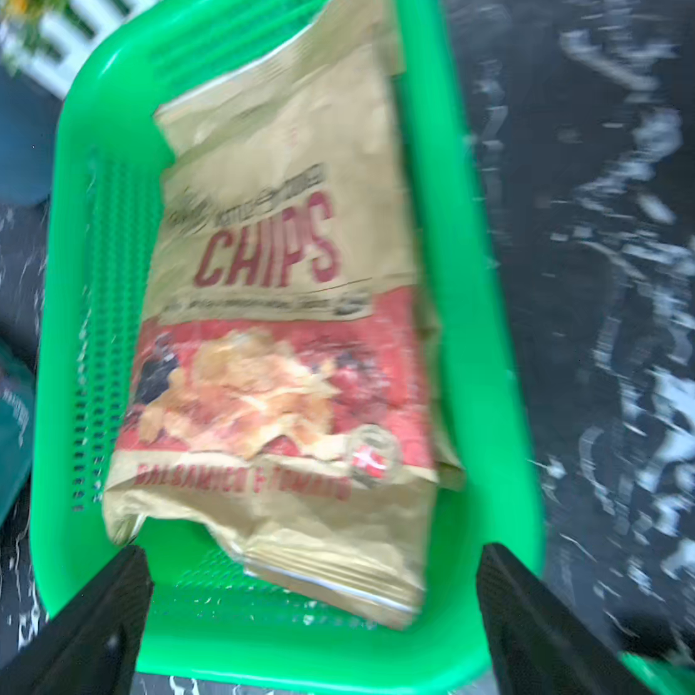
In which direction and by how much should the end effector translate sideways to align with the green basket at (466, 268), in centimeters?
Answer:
6.5 centimeters to the right.
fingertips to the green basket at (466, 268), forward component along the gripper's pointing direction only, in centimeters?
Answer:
Around 11.1 centimeters.
